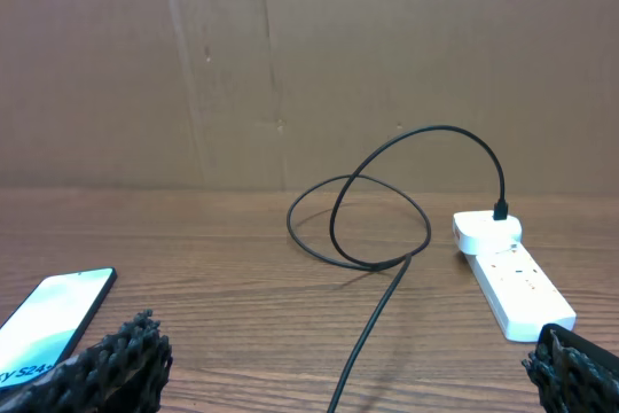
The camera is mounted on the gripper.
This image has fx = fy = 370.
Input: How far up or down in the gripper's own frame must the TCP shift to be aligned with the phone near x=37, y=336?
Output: 7.0 in down.
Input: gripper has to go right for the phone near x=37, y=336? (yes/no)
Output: No.
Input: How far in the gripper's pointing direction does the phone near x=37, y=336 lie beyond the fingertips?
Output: Roughly 7.2 in.
